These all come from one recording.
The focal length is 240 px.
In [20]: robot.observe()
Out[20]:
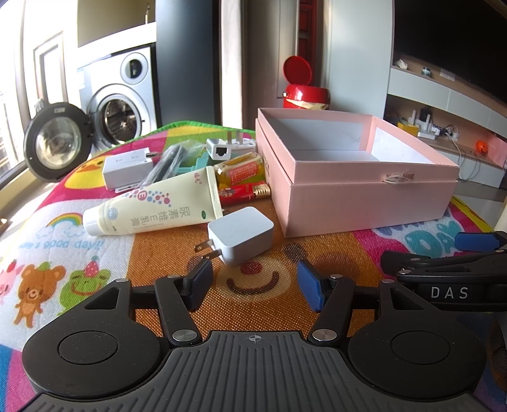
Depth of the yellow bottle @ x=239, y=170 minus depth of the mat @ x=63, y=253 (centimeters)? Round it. 10
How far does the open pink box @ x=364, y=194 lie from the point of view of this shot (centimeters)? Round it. 18
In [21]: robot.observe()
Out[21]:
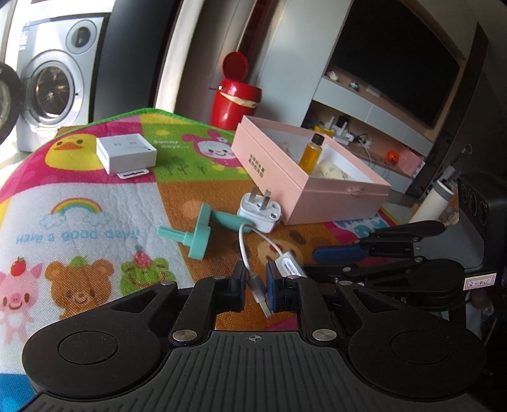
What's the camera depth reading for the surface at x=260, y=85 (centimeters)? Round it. 153
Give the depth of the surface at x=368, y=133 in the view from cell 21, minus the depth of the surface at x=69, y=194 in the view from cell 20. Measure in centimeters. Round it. 199
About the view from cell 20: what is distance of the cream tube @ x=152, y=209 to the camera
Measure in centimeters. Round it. 18
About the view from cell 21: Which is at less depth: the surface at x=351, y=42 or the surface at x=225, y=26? surface at x=225, y=26
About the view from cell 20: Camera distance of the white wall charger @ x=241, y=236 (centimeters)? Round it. 17
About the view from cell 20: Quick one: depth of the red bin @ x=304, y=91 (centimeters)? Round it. 106
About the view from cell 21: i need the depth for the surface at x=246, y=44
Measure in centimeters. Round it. 151
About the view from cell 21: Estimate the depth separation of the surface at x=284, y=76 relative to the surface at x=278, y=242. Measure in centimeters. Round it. 125
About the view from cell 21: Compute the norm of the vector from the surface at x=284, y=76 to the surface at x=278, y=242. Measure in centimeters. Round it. 160
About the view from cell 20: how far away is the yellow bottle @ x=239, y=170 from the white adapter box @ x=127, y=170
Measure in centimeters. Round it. 14
